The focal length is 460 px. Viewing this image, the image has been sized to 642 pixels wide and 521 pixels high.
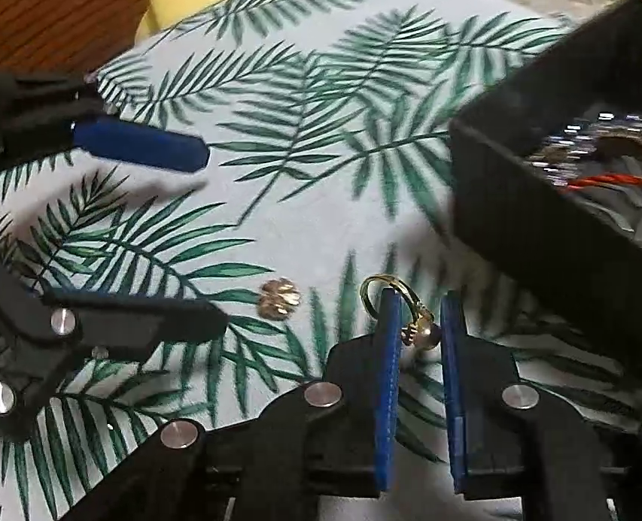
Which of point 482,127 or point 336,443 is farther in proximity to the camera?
point 482,127

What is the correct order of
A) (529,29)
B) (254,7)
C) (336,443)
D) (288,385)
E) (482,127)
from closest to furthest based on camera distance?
(336,443), (482,127), (288,385), (529,29), (254,7)

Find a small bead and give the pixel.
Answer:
(405, 313)

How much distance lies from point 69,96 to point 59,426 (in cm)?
13.6

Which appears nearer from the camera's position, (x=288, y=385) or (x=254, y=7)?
(x=288, y=385)

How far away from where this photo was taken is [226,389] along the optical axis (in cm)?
15.6

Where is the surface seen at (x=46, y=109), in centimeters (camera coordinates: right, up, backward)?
(-11.7, 5.5, -16.1)

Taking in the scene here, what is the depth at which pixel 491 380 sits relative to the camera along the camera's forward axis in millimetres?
85

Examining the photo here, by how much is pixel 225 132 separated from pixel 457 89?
121 mm

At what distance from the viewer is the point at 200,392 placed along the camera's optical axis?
0.158 meters

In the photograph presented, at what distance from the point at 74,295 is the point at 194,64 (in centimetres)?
21.6

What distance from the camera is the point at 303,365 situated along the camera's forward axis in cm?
15.5

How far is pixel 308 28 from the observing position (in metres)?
0.276

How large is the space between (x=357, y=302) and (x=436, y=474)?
0.214 ft

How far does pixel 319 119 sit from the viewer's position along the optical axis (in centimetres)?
22.1

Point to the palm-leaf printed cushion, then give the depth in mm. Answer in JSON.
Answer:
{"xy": [288, 106], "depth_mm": 231}

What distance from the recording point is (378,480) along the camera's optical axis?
7.2 cm

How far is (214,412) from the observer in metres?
0.152

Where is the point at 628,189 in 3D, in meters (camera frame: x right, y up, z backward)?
(0.108, 0.023, -0.137)
